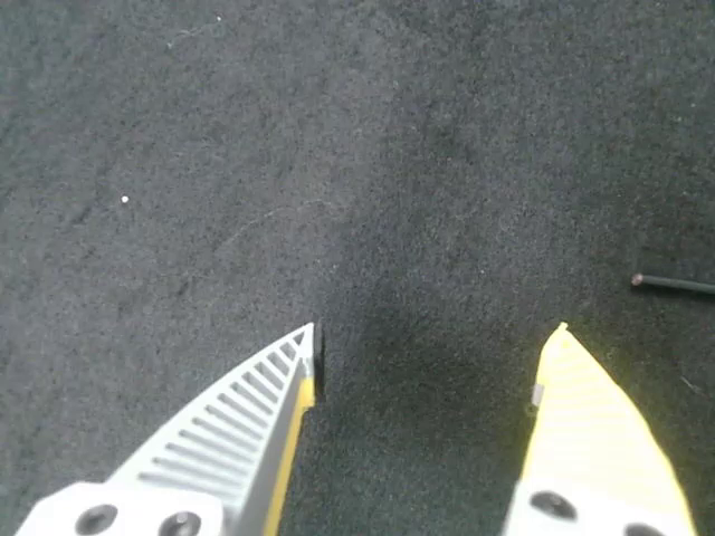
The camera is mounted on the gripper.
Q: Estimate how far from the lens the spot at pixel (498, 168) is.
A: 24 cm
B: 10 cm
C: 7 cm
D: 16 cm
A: D: 16 cm
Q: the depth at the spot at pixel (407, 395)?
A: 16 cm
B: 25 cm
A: A: 16 cm
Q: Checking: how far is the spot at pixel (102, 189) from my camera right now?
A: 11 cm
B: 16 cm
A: B: 16 cm
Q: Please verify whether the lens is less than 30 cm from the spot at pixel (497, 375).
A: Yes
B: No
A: A: Yes
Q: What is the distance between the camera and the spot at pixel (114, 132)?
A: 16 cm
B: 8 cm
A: A: 16 cm
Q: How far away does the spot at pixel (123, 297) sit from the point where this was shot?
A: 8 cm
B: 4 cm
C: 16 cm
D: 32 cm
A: C: 16 cm
